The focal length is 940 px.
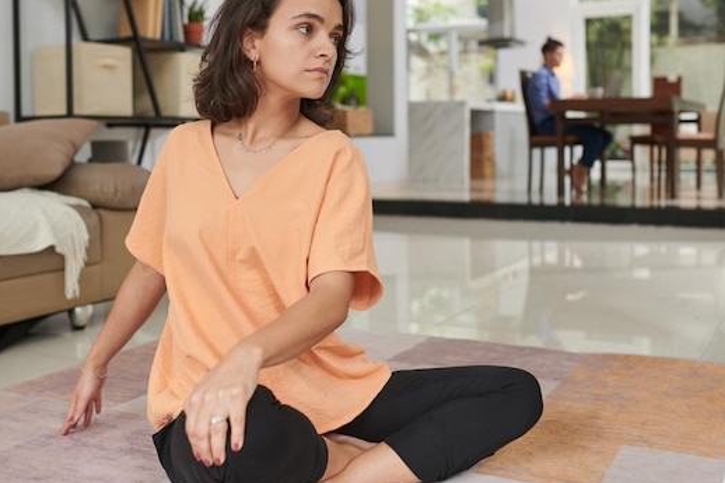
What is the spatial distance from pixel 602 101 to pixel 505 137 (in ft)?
12.6

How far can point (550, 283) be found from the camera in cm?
372

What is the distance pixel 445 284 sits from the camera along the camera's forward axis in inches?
146

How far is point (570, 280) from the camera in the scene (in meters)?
3.79

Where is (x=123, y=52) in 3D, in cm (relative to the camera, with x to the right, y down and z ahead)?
(-118, -93, 463)

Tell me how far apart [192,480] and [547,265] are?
124 inches

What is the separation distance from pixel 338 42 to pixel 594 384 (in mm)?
1139

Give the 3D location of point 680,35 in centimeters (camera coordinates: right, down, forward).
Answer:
(423, -273, 1243)

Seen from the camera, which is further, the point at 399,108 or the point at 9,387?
the point at 399,108

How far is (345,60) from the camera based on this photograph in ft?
4.91

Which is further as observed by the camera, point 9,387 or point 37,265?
point 37,265

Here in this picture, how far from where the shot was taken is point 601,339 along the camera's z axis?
2724mm

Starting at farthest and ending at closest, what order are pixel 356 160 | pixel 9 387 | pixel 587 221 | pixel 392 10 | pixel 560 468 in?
1. pixel 392 10
2. pixel 587 221
3. pixel 9 387
4. pixel 560 468
5. pixel 356 160

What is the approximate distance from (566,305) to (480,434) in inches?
72.5

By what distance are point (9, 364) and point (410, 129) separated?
7.12 meters

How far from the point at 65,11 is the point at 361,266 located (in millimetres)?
3758

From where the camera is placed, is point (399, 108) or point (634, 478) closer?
point (634, 478)

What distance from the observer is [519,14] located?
1264 centimetres

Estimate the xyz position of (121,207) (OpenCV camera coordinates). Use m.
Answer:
(-0.76, -0.11, 2.97)

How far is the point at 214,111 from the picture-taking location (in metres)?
1.42

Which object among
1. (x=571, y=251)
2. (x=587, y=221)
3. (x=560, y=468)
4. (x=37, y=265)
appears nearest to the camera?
(x=560, y=468)

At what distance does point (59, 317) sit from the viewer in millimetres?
3162

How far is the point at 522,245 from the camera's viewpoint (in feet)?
16.3
